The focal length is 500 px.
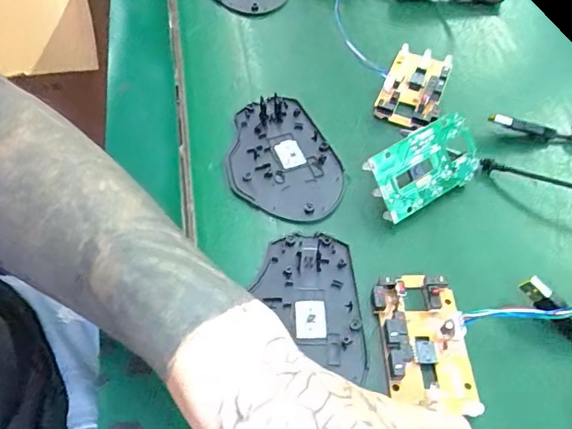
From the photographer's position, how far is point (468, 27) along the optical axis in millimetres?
453

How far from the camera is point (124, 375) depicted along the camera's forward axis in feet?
0.831

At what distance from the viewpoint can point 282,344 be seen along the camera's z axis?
0.650 ft

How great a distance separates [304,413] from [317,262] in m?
0.129

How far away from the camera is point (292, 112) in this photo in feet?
1.210

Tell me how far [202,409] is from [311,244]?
0.147 m

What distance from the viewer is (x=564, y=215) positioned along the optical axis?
1.084ft

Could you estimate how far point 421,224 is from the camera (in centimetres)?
31.8

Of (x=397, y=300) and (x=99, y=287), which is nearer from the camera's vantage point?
(x=99, y=287)

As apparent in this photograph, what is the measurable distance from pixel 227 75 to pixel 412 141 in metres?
0.167

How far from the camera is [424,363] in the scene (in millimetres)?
262

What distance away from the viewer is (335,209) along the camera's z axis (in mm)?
324

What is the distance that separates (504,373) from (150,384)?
0.194 meters

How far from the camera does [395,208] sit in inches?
12.14

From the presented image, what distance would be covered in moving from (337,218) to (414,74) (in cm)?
15.1

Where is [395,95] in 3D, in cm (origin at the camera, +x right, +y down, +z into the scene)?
(8.4, -9.1, 37.8)

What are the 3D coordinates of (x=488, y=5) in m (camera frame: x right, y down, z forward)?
(0.194, -0.201, 0.478)

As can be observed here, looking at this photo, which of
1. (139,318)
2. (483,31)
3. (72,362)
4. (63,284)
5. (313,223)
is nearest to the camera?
(139,318)

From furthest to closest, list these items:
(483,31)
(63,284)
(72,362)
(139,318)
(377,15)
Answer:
(377,15), (483,31), (72,362), (63,284), (139,318)

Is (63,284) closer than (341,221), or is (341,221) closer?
(63,284)

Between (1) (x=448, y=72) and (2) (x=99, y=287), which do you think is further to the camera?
(1) (x=448, y=72)

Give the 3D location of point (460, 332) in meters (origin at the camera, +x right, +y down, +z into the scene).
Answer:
(0.094, 0.064, 0.269)
